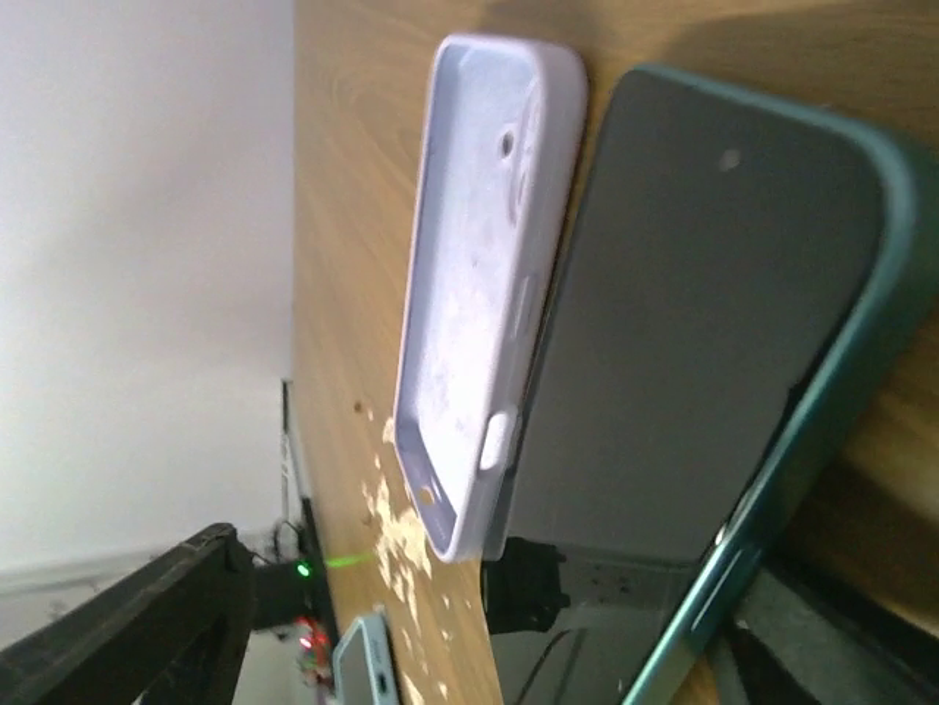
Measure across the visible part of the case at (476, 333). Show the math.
True span: about 14.3 cm
Endpoints: (447, 560), (515, 39)
Span in pixels = sqrt((515 - 447)^2 + (560 - 39)^2) = 525 px
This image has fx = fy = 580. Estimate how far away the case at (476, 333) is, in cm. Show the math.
Distance from the camera = focal length * true span / span in pixels = 580 * 14.3 / 525 = 15.8 cm
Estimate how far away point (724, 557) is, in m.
0.083
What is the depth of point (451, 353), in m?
0.195
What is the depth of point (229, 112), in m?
0.606
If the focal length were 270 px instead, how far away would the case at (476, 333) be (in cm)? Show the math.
Distance from the camera = focal length * true span / span in pixels = 270 * 14.3 / 525 = 7.4 cm
